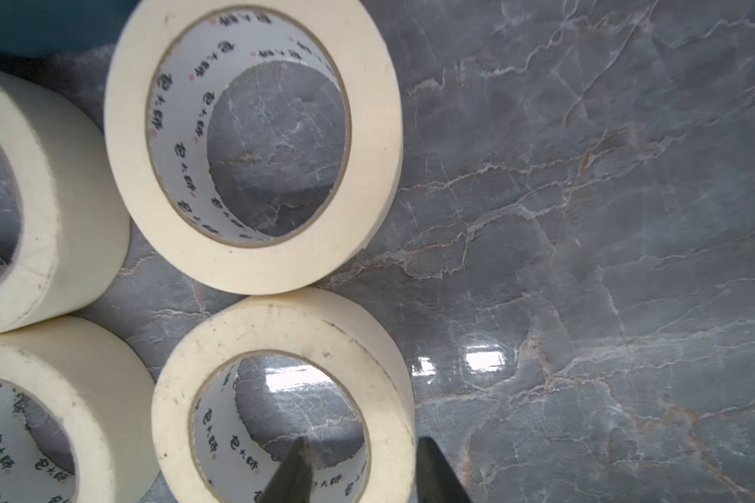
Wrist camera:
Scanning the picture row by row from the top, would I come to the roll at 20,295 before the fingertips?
Yes.
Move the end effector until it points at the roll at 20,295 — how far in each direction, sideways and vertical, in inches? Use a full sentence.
To point right at the roll at 20,295, I need to shift 6.0 in to the left and 0.7 in up.
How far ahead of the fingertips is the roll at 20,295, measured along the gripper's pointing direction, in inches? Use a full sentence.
Looking down the gripper's axis, the fingertips are behind the roll at 20,295 by 2.3 in.
